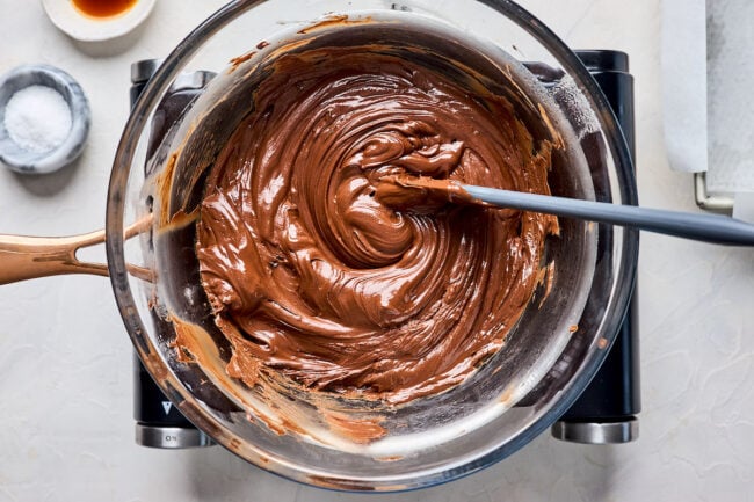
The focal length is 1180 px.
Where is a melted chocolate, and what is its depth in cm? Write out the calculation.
Pixel: (367, 245)
Edge pixels: (307, 387), (426, 67)
Size in the image = √((426 - 307)² + (387 - 67)²) = 341 px
True size ≈ 16.5 cm
Depth = focal length × true size / size in the image = 1180 × 16.5 / 341 = 57.1 cm
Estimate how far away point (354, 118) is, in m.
0.574
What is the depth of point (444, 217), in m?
0.580
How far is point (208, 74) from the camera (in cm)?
53.8
